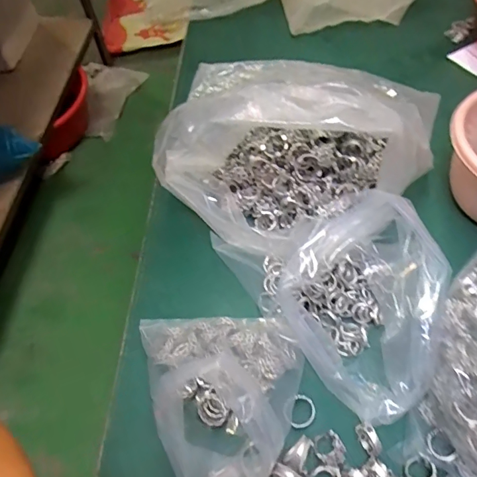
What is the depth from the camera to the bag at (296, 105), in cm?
39.0
